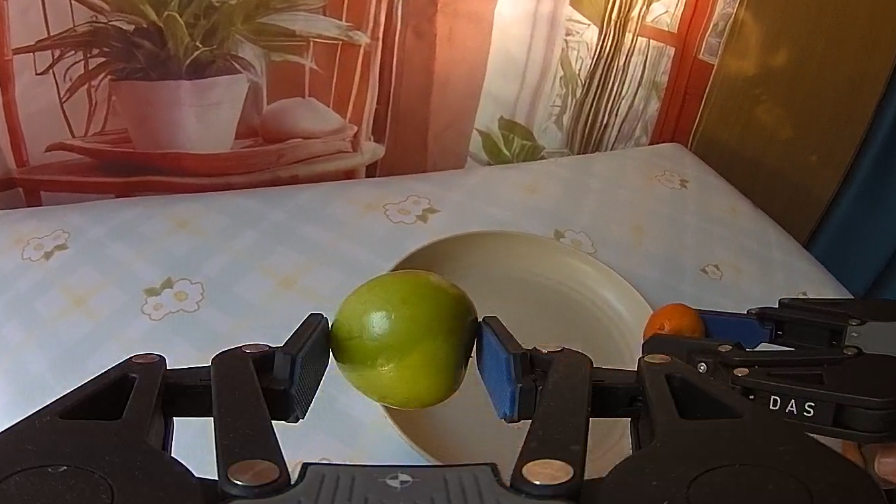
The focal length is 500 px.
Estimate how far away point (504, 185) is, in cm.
45.9
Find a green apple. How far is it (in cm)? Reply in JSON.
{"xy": [404, 347], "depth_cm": 13.1}
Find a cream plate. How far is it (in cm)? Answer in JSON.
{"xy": [551, 290], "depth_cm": 34.0}
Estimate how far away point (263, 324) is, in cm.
30.5
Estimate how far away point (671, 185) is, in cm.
48.5
